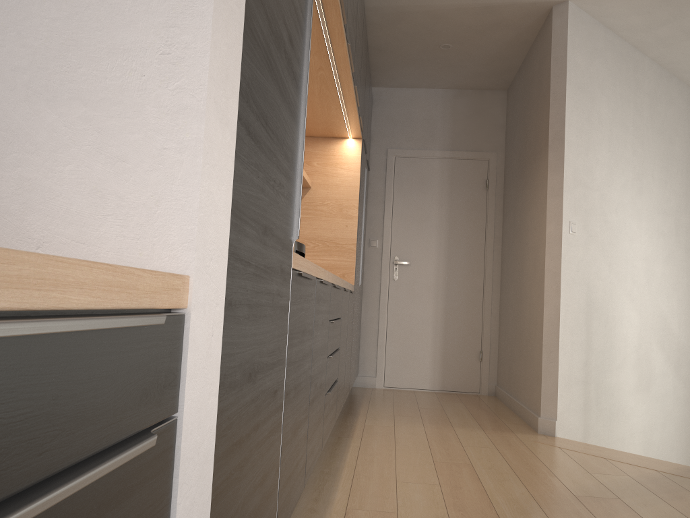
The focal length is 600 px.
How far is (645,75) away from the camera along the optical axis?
4479 millimetres

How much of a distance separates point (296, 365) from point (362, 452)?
1465 mm

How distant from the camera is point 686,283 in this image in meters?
4.90

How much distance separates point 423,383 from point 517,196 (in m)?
1.79

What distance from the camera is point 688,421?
192 inches

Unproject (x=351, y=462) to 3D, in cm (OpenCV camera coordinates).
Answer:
(3, 93, 274)

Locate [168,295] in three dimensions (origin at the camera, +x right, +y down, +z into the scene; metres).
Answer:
(-0.20, 0.04, 0.68)

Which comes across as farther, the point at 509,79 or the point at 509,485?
the point at 509,79

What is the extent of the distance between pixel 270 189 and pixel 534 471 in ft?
7.12

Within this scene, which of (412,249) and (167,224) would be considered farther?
(412,249)

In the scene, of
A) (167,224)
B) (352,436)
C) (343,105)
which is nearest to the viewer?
(167,224)

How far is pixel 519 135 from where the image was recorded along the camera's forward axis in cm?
469

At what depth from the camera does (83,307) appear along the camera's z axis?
50cm

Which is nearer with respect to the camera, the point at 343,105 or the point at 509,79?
the point at 343,105

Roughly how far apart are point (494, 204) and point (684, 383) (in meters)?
2.11

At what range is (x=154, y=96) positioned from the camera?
30.5 inches

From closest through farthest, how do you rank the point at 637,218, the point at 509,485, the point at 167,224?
the point at 167,224 < the point at 509,485 < the point at 637,218

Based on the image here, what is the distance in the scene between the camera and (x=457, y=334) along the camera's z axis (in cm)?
522

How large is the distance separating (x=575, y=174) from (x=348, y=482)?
2.44m

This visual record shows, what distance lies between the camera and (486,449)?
10.3 feet

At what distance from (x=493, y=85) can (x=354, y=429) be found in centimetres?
332

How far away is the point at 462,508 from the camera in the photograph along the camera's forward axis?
2184 millimetres

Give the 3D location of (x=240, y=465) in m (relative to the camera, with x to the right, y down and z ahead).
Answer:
(-0.19, 0.36, 1.06)
